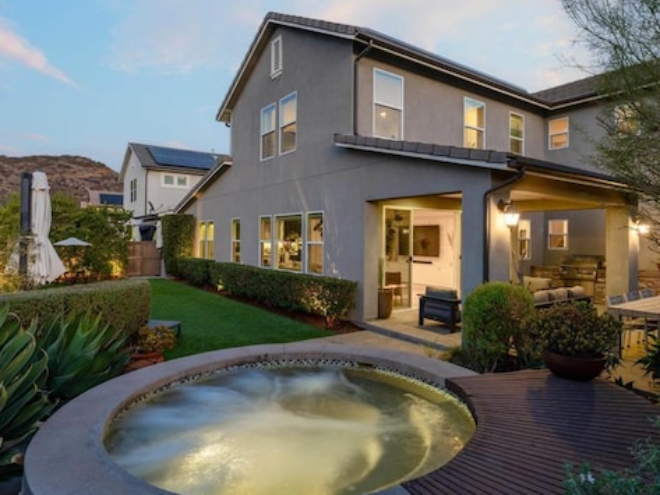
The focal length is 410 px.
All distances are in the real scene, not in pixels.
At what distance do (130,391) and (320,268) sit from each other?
680 cm

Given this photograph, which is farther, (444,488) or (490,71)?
(490,71)

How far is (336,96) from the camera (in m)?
10.5

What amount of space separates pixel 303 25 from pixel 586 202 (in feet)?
29.7

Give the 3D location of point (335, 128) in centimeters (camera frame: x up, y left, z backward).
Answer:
(311, -15, -1059)

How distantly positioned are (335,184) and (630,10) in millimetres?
7324

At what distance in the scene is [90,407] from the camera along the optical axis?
452cm

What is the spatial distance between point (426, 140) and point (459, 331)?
17.9 ft

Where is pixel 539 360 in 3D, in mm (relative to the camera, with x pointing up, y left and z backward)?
(-1644, -3065, -5975)

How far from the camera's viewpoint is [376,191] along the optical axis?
9.43m

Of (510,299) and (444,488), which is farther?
(510,299)

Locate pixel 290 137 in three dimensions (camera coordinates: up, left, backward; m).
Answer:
(3.47, 1.21, -12.77)

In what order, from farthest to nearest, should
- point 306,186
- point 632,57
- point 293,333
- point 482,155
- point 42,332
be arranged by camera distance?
point 306,186
point 293,333
point 482,155
point 42,332
point 632,57

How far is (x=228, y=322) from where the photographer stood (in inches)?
407

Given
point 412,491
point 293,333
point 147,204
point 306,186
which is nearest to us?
point 412,491

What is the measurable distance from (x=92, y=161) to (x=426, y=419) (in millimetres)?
76430

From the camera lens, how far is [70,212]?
50.9 feet

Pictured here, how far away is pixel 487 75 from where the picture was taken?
12.4 m

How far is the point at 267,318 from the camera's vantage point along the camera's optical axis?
35.9 feet

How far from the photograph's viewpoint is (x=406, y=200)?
33.6 feet

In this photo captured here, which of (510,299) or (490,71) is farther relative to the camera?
(490,71)

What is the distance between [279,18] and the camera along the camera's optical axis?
488 inches

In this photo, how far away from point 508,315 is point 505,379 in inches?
53.6
